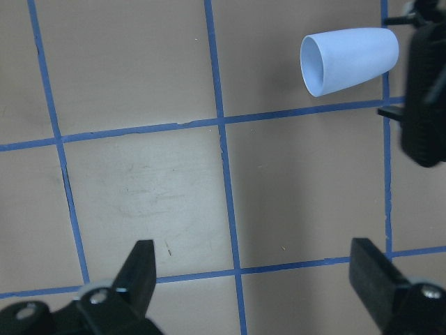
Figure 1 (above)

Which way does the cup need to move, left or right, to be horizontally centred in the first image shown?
left
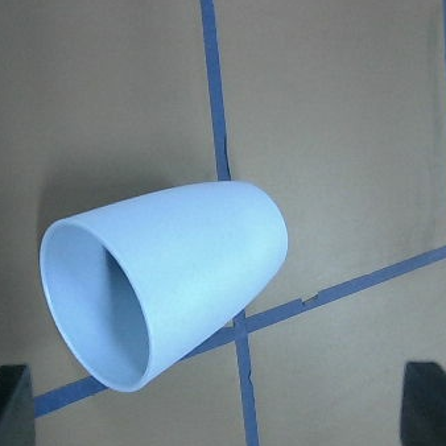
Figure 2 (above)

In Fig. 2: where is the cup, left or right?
left
